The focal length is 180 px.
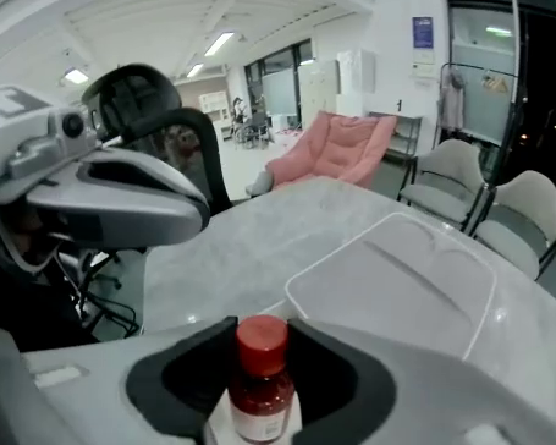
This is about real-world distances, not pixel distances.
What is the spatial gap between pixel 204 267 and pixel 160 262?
0.140 meters

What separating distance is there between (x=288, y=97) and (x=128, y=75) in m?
5.067

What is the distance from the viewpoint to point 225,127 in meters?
5.495

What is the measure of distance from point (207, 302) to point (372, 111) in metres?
3.616

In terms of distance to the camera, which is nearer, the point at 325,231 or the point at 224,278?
the point at 224,278

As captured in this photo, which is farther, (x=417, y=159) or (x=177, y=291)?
(x=417, y=159)

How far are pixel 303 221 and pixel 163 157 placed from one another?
437 millimetres

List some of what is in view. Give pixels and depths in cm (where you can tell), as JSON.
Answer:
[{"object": "clear plastic box", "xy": [397, 284]}, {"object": "marble table", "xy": [267, 243], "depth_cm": 43.5}, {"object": "small bottle", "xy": [262, 399]}]

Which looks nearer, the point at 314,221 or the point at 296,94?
the point at 314,221

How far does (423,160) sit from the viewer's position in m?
1.164

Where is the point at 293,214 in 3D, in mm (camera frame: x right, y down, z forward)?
(44, -22, 513)

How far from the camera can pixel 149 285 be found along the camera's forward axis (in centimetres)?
36.4

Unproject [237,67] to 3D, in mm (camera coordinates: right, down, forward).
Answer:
(-1120, -4745, 4595)

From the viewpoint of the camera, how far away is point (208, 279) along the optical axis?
0.369 meters

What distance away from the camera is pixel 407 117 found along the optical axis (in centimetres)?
230.8

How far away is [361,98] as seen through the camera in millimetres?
2503

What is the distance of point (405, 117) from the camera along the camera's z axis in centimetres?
233.9

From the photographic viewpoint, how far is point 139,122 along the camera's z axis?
36.6 centimetres
